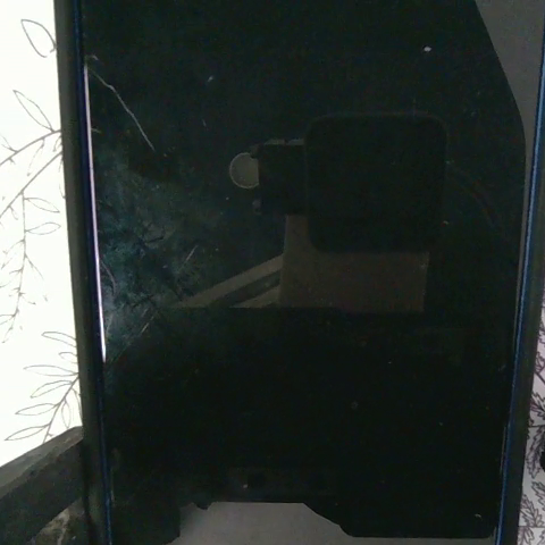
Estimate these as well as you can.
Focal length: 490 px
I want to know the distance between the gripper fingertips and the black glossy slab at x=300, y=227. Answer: 4.4 cm
